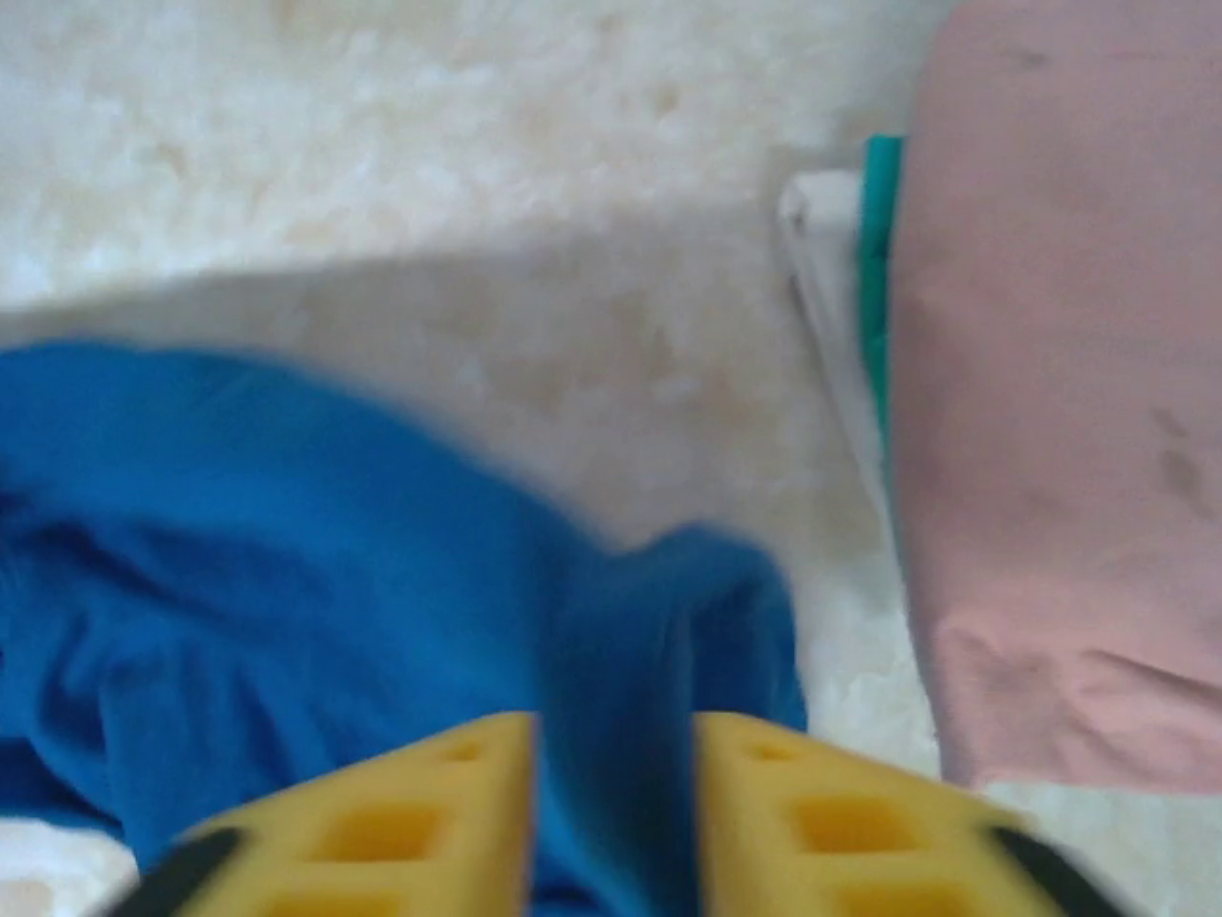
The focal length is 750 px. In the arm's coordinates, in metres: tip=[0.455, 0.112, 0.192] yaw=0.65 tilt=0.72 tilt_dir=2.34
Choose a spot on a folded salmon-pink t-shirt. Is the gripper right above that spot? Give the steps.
Folded salmon-pink t-shirt: at (1070, 383)
Where the gripper would land: (664, 699)
Offset right in the image ~ 0.110 m
Offset up in the image ~ 0.081 m
Image right, in the arm's axes = (cos(yaw), sin(yaw)) = (cos(0.65), sin(0.65)) = (0.796, 0.605)
Image up, in the arm's axes = (-sin(yaw), cos(yaw)) = (-0.605, 0.796)
Move = offset right * image right + offset up * image up = 0.110 * (0.796, 0.605) + 0.081 * (-0.605, 0.796) = (0.039, 0.131) m
New position = tip + move = (0.455, 0.112) + (0.039, 0.131) = (0.494, 0.243) m
Length of the move = sqrt(0.039**2 + 0.131**2) = 0.137 m
Lined up (within 0.02 m)? 0.137 >= 0.02, so no
